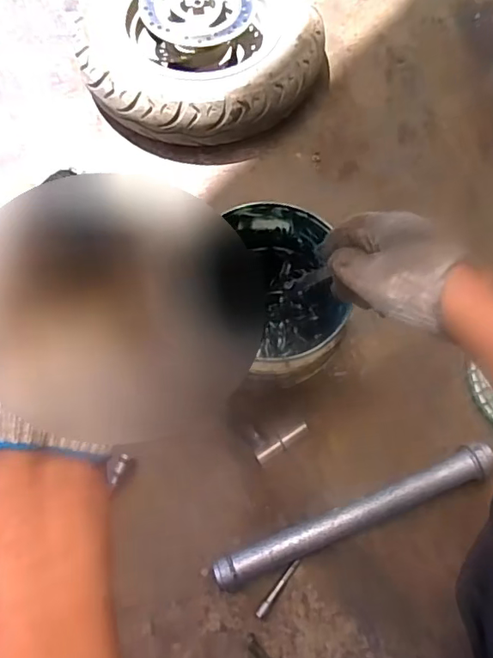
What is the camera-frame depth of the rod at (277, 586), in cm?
60.7
